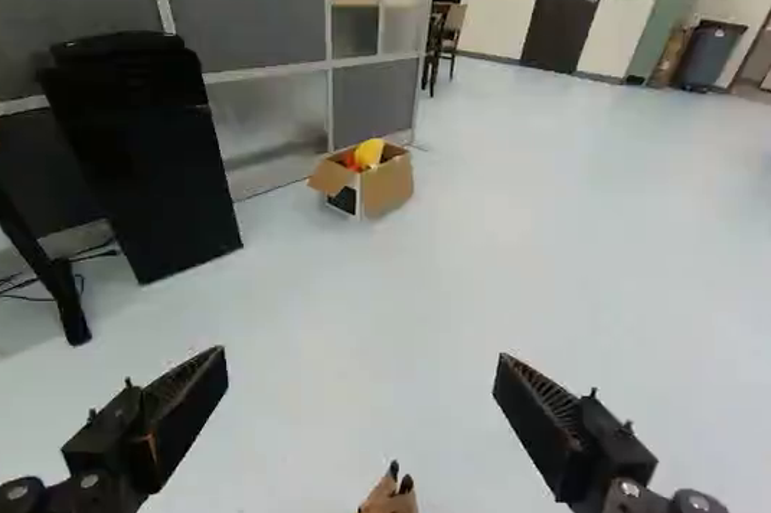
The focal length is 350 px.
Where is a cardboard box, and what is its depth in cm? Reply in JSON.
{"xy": [378, 190], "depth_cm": 183.0}
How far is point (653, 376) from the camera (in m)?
1.164
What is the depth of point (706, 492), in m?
0.881
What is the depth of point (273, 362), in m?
1.168
